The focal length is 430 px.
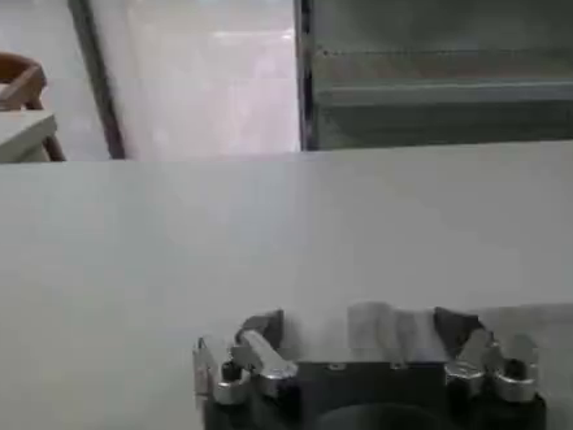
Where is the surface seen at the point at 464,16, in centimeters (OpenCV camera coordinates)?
(52.1, -58.3, 120.4)

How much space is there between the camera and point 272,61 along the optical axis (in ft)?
4.901

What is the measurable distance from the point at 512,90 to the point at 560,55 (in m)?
0.441

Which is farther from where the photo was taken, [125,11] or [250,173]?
[125,11]

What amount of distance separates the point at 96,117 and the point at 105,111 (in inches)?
2.34

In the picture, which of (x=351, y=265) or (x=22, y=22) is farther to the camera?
(x=22, y=22)

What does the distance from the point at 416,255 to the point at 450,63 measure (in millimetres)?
1025

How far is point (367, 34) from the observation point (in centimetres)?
123.9

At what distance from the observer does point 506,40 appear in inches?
48.61

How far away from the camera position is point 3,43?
1.545 metres

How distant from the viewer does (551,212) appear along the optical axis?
0.304m

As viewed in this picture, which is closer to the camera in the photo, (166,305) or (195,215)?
(166,305)

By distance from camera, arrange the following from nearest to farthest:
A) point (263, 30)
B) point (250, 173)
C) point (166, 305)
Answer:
1. point (166, 305)
2. point (250, 173)
3. point (263, 30)

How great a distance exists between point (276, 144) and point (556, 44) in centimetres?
98.8

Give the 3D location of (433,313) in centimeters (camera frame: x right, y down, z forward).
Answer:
(7.7, 5.2, 21.7)

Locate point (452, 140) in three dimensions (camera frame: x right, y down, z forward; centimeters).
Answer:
(54.1, -24.1, 134.4)

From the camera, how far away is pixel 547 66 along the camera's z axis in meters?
1.055

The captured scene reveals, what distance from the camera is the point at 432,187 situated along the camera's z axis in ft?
1.150

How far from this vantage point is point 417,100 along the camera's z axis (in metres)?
0.931

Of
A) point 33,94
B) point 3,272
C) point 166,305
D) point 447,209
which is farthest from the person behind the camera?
point 33,94

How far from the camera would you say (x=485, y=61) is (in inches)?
44.16

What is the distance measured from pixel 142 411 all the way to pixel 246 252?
120 millimetres

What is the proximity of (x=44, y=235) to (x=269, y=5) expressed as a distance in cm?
130.2
